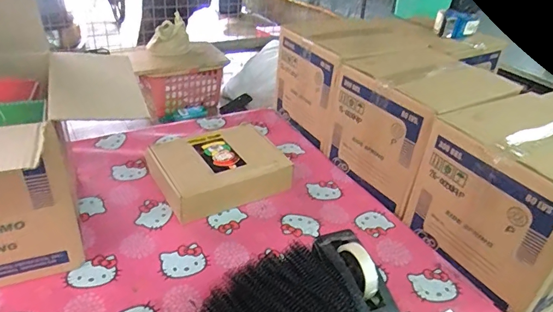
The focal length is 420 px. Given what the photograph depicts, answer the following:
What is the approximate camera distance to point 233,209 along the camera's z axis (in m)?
0.894

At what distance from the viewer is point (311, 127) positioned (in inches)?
45.41

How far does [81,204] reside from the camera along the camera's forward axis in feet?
2.858

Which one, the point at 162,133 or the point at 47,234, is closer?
the point at 47,234

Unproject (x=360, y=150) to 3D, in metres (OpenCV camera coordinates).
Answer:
(0.198, -0.014, 0.980)

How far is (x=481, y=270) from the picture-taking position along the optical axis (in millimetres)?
748

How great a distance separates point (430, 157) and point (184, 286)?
0.506m

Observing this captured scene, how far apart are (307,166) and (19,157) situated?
69.0cm

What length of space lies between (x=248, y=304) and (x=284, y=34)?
76.0cm

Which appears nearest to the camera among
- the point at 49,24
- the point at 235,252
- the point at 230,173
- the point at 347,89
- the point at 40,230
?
the point at 40,230

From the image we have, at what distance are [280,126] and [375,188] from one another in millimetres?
359

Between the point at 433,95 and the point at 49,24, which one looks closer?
the point at 433,95

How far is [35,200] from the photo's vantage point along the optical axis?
621 mm

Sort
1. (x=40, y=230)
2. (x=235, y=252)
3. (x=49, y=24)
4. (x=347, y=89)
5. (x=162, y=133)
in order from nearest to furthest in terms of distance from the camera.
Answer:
1. (x=40, y=230)
2. (x=235, y=252)
3. (x=347, y=89)
4. (x=162, y=133)
5. (x=49, y=24)

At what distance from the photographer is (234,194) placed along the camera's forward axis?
87.0 cm

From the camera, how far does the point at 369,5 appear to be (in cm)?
275.1

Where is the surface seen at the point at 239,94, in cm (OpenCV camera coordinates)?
(-18.4, -30.0, 204.7)

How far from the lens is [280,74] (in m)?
1.235

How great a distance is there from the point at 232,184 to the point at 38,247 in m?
0.354

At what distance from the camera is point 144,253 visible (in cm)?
76.3

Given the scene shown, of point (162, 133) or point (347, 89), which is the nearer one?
point (347, 89)

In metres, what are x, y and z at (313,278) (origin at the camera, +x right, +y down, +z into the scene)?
(0.056, 0.184, 0.628)

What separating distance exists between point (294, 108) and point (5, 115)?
74.0 centimetres
